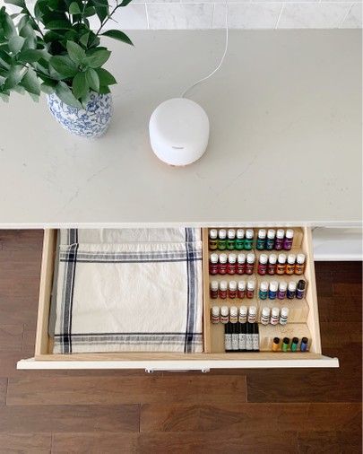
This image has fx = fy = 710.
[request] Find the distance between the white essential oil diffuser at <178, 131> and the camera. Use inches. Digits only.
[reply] 65.0
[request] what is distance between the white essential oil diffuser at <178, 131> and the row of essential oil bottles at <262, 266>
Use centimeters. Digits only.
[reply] 49.0
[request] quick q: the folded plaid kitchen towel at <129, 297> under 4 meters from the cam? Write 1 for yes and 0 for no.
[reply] 1
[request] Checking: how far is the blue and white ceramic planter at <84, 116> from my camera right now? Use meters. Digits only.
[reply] 1.646
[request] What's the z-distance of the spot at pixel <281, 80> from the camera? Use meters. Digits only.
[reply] 1.825
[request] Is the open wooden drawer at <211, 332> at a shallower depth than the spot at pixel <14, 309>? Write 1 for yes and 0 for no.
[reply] 1
